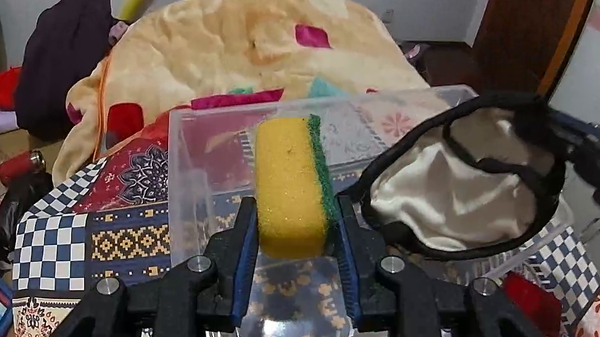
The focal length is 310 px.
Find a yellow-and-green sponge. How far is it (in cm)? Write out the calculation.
Location: (293, 184)
Opposite edges: (256, 190), (330, 185)
Apparent size = √((330 − 256)² + (190 − 185)²) = 74 px
Physical size ≈ 2.9 cm
Depth = focal length × physical size / apparent size = 310 × 2.9 / 74 = 12.1 cm
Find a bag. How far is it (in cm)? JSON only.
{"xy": [461, 188], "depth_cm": 14.7}
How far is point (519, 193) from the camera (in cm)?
12.8
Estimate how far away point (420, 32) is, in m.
1.943
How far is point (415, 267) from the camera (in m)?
0.077
